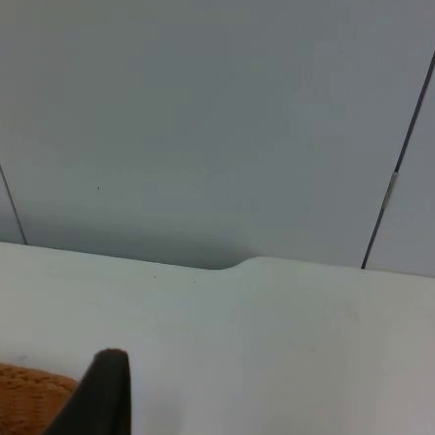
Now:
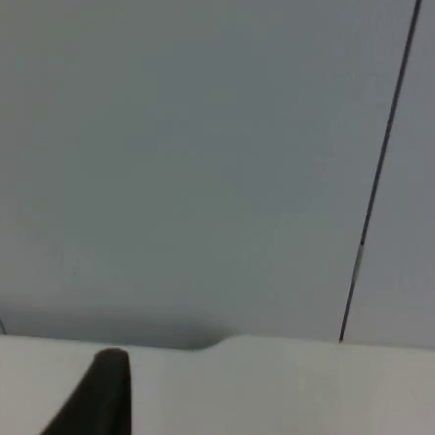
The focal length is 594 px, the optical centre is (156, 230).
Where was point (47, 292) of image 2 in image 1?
[69, 205]
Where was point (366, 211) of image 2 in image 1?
[405, 135]
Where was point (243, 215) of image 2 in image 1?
[275, 134]
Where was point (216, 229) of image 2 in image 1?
[245, 147]
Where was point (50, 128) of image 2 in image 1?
[77, 31]
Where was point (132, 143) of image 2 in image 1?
[163, 50]
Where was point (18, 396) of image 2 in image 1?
[38, 304]
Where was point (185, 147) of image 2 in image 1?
[219, 57]
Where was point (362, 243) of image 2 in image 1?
[397, 169]
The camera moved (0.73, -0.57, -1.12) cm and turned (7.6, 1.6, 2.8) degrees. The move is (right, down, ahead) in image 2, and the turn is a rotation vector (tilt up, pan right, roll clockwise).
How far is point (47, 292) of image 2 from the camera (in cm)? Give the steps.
Same point in image 1: (69, 205)
Lens distortion: small
Corrected for the turn = (69, 205) rotated by (-7.6, -1.6, -2.8) degrees = (52, 289)
Parallax in x = 52 - 47 = 5 px, too small to triangulate
Depth ≈ 68.3 cm
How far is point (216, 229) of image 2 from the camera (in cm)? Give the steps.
Same point in image 1: (245, 147)
Lens distortion: small
Corrected for the turn = (245, 147) rotated by (-7.6, -1.6, -2.8) degrees = (225, 223)
Parallax in x = 225 - 216 = 9 px, too small to triangulate
Depth ≈ 57.2 cm
